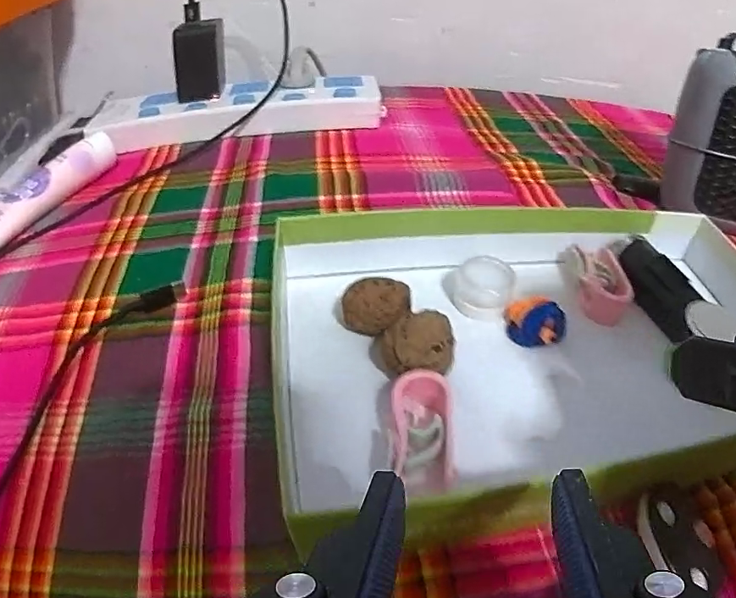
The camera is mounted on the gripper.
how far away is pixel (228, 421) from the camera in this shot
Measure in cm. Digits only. 19.4
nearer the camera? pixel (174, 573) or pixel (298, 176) pixel (174, 573)
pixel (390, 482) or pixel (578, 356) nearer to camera pixel (390, 482)
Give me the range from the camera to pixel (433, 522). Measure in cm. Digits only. 13.9
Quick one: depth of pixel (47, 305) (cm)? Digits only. 24.6
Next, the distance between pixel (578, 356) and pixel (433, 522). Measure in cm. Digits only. 11.7
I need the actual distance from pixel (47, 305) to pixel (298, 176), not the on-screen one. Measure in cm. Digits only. 17.9
